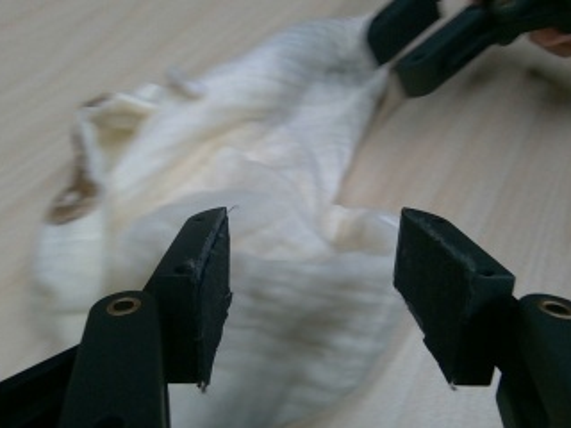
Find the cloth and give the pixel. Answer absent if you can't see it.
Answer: (259, 179)
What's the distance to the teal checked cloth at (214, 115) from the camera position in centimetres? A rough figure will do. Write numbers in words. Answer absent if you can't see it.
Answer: absent
